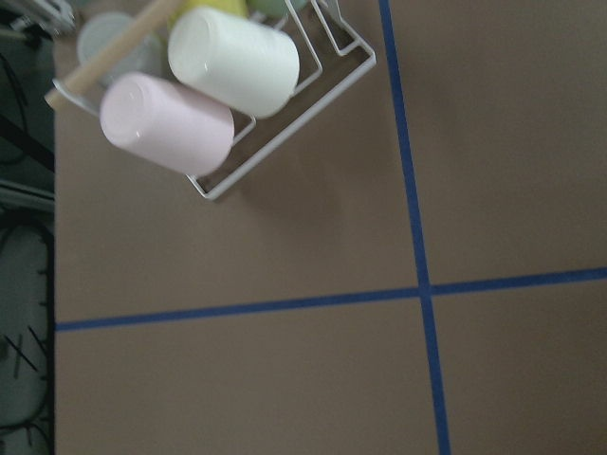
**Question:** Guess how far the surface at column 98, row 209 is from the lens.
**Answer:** 49.8 centimeters

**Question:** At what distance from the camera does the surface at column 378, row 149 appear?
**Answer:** 43.3 centimeters

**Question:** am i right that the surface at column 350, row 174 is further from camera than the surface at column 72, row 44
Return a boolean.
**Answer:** false

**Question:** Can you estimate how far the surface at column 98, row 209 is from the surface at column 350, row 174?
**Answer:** 28.7 centimeters

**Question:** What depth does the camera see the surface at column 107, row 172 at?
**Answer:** 50.2 centimeters

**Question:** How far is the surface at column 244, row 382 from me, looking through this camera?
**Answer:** 43.6 centimeters

